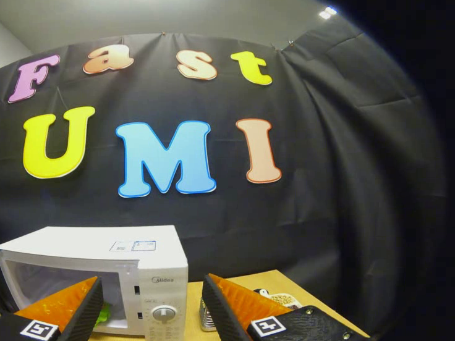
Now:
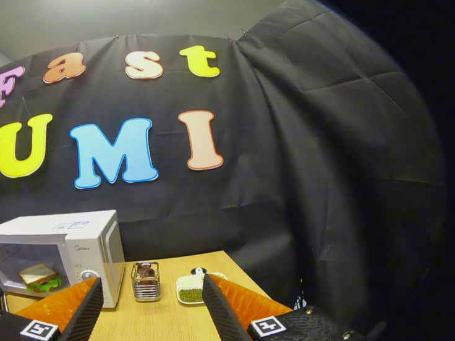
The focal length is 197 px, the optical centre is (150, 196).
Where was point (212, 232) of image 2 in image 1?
[269, 250]
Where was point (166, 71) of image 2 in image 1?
[220, 74]
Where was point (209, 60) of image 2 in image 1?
[261, 68]
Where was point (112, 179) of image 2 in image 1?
[164, 188]
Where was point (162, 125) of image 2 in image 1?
[221, 131]
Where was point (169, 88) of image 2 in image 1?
[224, 91]
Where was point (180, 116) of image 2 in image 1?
[238, 123]
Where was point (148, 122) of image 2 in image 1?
[206, 126]
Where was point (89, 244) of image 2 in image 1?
[173, 275]
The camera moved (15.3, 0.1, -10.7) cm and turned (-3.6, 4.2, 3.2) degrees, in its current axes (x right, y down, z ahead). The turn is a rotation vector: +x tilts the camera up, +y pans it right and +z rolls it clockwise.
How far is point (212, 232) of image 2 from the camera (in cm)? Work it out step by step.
In image 1: (269, 250)
Lens distortion: too large to triangulate
Depth ≈ 78.3 cm
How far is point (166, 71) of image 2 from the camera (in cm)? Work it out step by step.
In image 1: (220, 74)
Lens distortion: too large to triangulate
Depth ≈ 77.9 cm
